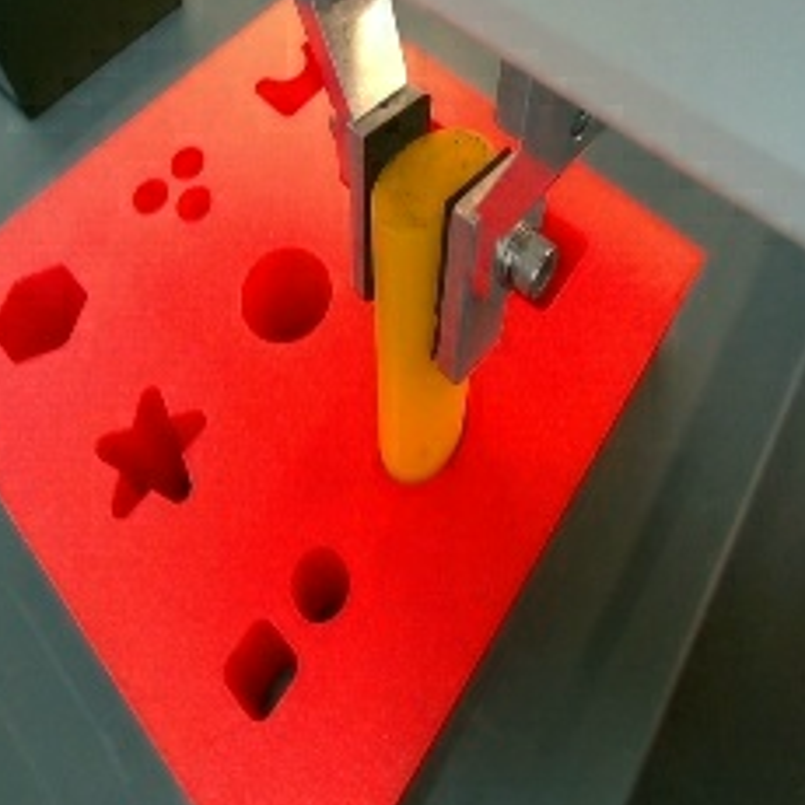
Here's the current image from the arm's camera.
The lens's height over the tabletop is 21.6 centimeters.
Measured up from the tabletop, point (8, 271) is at 5.1 centimeters.
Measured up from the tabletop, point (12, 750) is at 0.0 centimeters.
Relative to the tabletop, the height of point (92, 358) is 5.0 centimeters.
